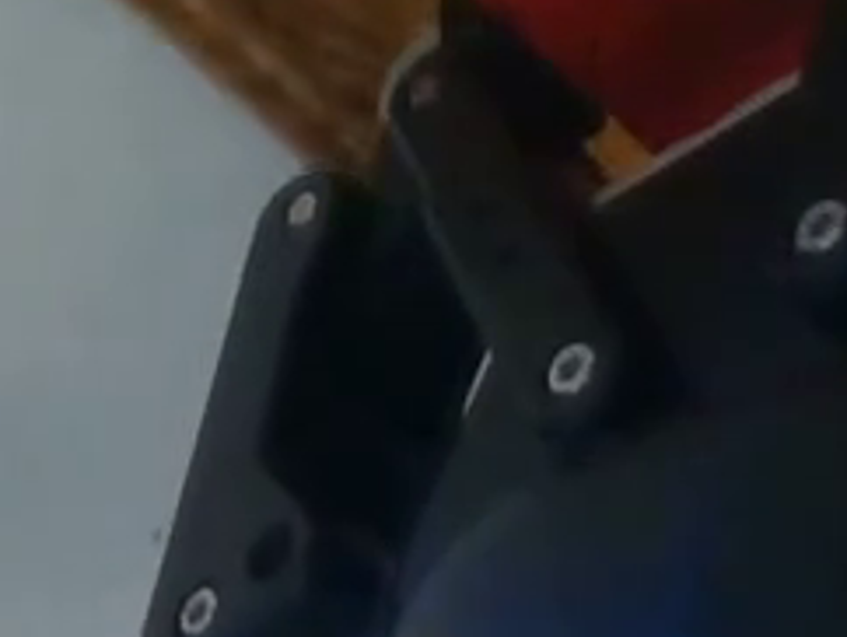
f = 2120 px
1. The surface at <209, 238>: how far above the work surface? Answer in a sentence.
Its height is 0 cm.
